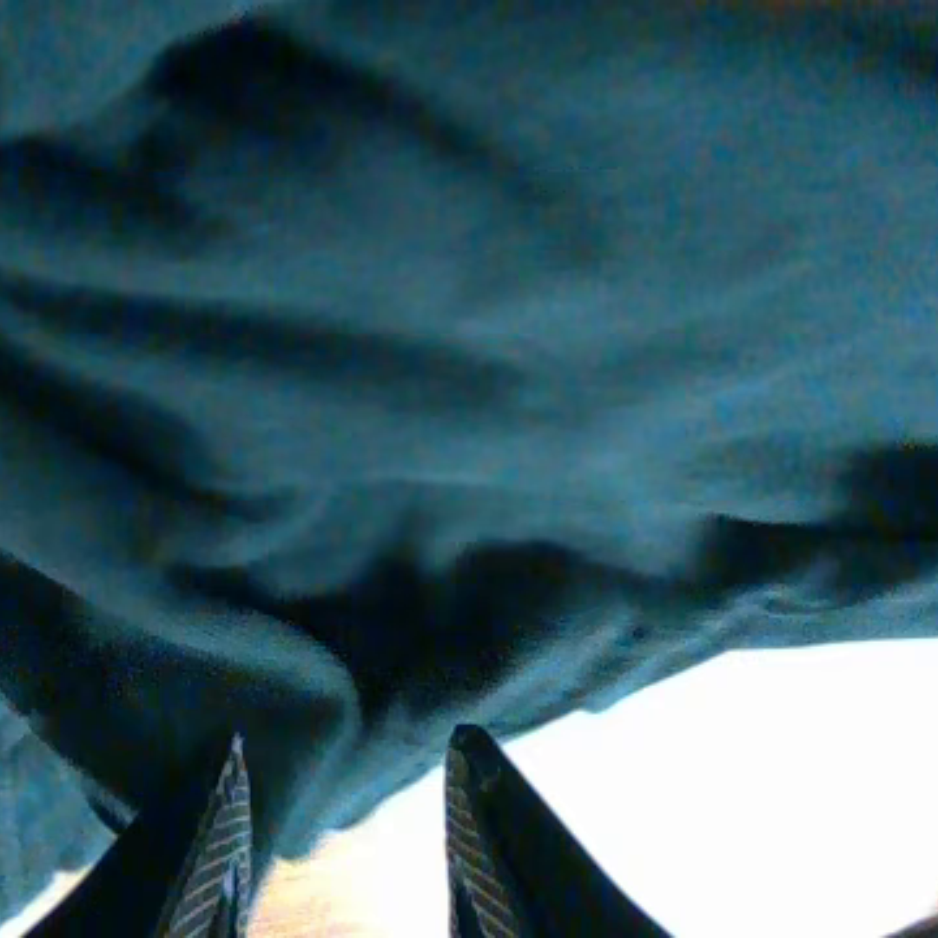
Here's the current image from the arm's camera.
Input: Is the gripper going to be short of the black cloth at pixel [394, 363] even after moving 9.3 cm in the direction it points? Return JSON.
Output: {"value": false}
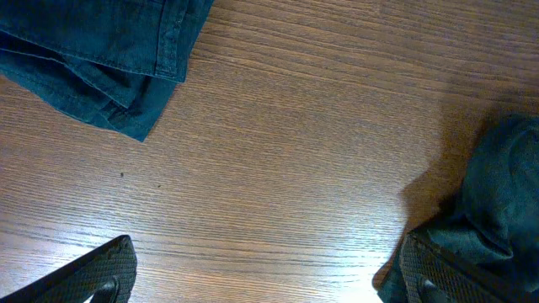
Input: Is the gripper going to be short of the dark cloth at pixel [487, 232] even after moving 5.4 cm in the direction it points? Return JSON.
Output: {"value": true}
